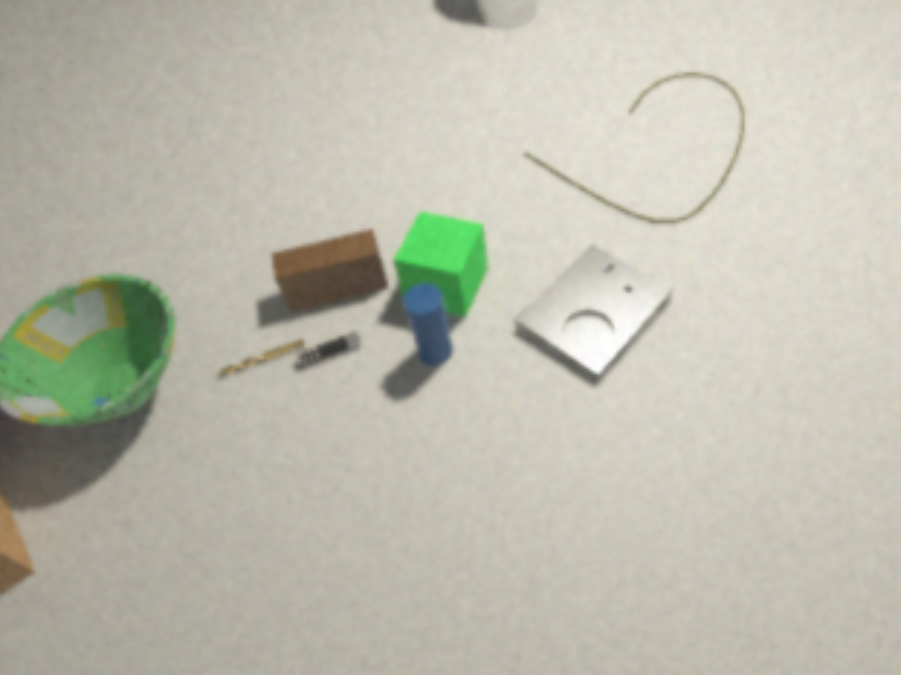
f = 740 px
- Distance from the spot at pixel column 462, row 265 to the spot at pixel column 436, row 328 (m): 0.05
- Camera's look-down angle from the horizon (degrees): 54
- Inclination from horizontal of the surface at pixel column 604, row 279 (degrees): 1
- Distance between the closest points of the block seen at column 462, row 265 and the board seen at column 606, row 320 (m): 0.04
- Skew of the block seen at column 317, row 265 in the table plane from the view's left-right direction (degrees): 13
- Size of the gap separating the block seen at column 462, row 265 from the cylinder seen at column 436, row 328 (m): 0.02
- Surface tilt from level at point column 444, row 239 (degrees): 0
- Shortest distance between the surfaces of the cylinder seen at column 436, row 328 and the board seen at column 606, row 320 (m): 0.05
